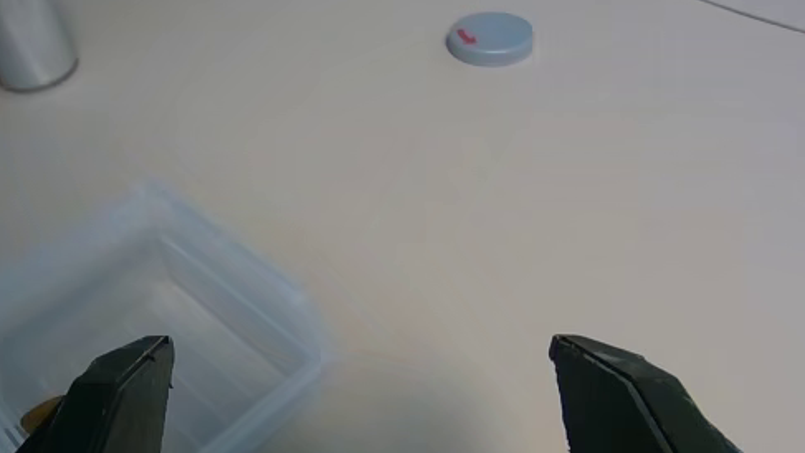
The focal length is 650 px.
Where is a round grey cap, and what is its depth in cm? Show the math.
Position in the image: (483, 40)
Edges: (447, 38), (533, 38)
Apparent size = 533 - 447 = 86 px
Real size ~ 5.1 cm
Depth = focal length * real size / apparent size = 650 * 5.1 / 86 = 38.5 cm
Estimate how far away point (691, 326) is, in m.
0.248
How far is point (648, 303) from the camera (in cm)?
25.8
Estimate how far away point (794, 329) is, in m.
0.242
